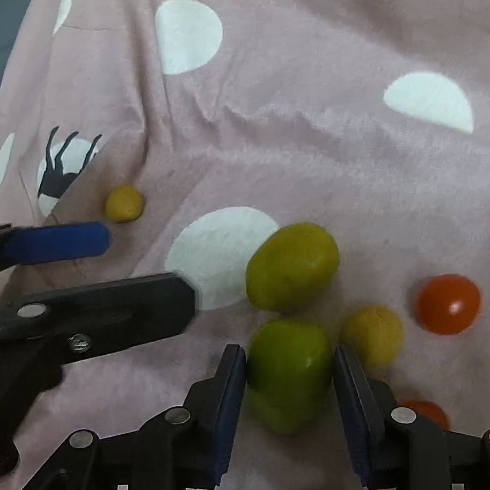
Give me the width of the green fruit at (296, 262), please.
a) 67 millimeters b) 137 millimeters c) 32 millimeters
c
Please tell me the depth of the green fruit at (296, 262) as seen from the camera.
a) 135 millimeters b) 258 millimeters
a
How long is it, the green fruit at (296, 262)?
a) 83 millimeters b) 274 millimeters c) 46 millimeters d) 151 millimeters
c
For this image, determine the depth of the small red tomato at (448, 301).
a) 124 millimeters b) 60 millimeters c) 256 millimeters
a
